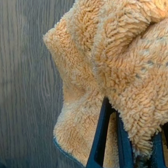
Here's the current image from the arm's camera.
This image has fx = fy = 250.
Operator: Tell me how far it is between the surface at [24, 14] and the surface at [28, 119]. (Unit: cm)
Robot: 18.4 centimeters.
Operator: camera-to-surface at [26, 144] minus camera-to-surface at [38, 30] (cm)?
Robot: 8.7 centimeters.
Operator: Give me the direct distance from the surface at [4, 133] to the surface at [47, 74]. (Unit: cm)
Robot: 15.3 centimeters.
Operator: Is it the case that the surface at [50, 163] lies farther from the camera than the surface at [47, 74]? True or false?
Robot: True.
Operator: Need to know if the surface at [28, 119] is further from the camera than the surface at [24, 14]. True or false?
Robot: True.
Operator: What's the spatial distance between the surface at [26, 144] and the surface at [38, 30] (cm)?
Robot: 22.0 centimeters.
Operator: In this image, is the surface at [4, 133] over 20 centimeters away from the camera? True or false?
Robot: True.
